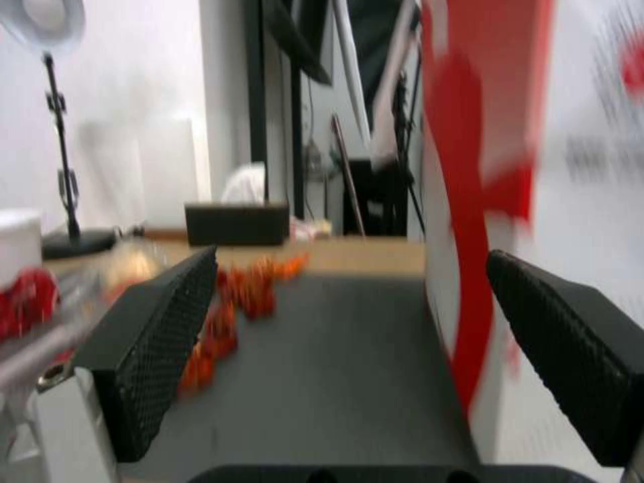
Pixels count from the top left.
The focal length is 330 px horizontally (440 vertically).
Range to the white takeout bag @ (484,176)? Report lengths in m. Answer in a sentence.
The white takeout bag @ (484,176) sits 0.209 meters from the camera.

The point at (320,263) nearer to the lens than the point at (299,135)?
Yes.

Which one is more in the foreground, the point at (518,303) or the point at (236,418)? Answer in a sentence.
Between the point at (518,303) and the point at (236,418), the one closer to the camera is the point at (518,303).

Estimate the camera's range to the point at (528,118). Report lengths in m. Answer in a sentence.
The camera sees the point at (528,118) at a depth of 0.168 meters.

